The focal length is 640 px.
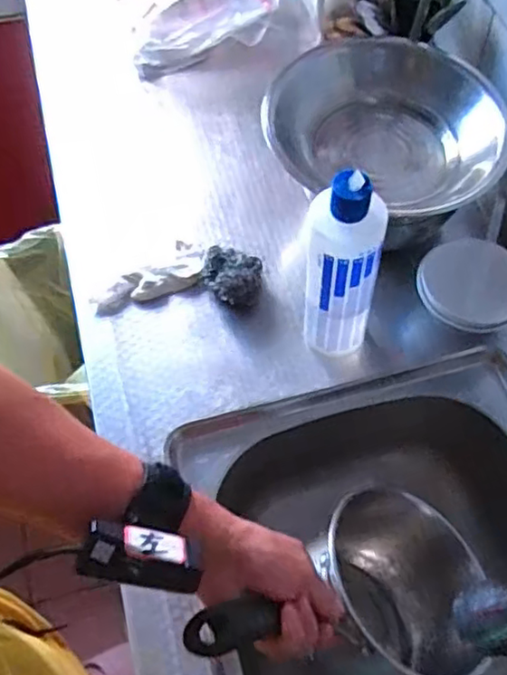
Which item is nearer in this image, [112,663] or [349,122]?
[349,122]

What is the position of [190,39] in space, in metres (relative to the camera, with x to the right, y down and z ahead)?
(-0.080, -0.382, 0.847)

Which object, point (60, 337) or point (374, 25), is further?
point (60, 337)

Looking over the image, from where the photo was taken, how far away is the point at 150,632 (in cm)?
52.5

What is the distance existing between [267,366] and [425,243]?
22.6 cm

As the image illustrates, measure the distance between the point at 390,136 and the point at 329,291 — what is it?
23.9cm

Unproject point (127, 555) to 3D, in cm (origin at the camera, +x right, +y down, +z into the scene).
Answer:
(-7.3, 12.6, 36.6)

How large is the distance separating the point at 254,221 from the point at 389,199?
162mm

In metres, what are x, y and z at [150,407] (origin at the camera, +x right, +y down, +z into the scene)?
(-0.100, 0.070, 0.629)

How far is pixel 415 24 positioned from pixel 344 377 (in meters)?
0.398

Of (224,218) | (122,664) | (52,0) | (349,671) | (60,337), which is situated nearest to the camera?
(349,671)

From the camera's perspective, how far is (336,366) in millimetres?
649

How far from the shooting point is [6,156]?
47.99 inches

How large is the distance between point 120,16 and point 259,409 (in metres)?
0.630

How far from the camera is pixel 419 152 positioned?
2.217ft

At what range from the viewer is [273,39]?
2.909ft

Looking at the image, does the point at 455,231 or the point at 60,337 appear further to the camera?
the point at 60,337

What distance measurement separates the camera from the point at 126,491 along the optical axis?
1.320ft

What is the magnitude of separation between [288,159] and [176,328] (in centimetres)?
22.3

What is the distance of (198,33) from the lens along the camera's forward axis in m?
0.844

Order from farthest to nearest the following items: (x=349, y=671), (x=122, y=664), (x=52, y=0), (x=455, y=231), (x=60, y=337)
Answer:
(x=122, y=664) → (x=52, y=0) → (x=60, y=337) → (x=455, y=231) → (x=349, y=671)

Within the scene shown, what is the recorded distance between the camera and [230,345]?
67.1 cm

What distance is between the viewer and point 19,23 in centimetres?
103.6
